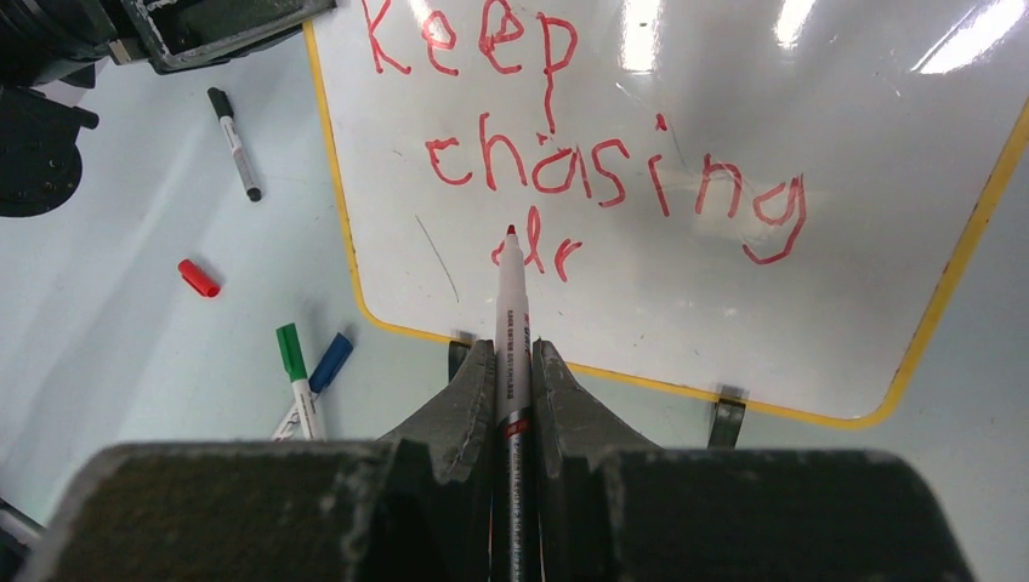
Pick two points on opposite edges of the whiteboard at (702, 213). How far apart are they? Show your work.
Real size ≈ 30.5 cm
Edge pixels: (344, 213), (988, 213)
Size in pixels = 988 − 344 = 644 px
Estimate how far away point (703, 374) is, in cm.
28.2
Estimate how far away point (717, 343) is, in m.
0.271
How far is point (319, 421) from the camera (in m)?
0.354
